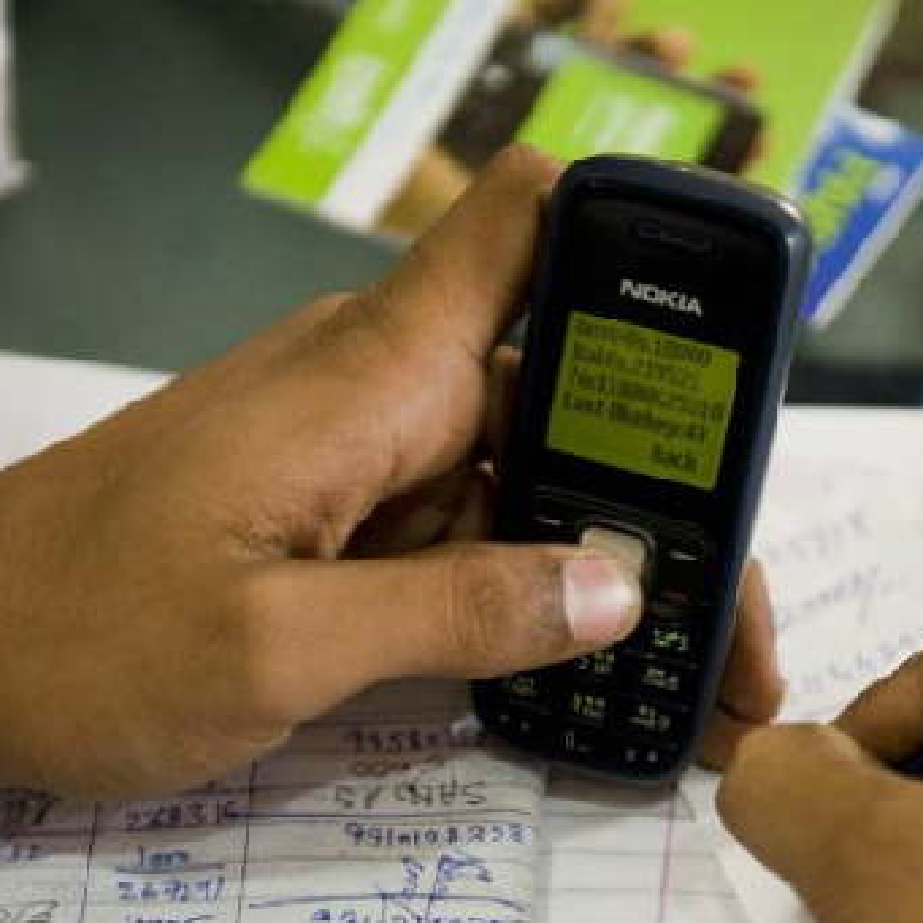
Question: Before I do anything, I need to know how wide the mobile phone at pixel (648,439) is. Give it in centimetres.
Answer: 4.4 cm

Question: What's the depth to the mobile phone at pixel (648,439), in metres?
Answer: 0.483 m

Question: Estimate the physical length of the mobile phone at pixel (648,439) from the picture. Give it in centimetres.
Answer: 10.4 cm

